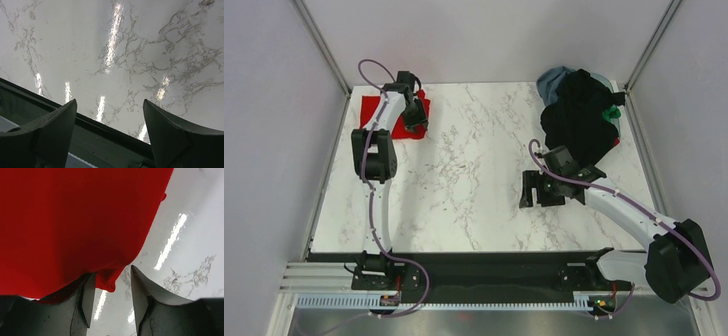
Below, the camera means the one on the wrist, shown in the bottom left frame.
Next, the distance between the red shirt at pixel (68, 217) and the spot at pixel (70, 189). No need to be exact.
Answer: about 2 cm
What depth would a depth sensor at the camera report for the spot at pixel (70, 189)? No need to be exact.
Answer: about 11 cm
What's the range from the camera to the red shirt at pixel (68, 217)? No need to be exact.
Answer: about 12 cm
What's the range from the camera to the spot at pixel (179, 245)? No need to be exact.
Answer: about 16 cm
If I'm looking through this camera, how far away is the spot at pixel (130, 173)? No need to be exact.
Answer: about 11 cm
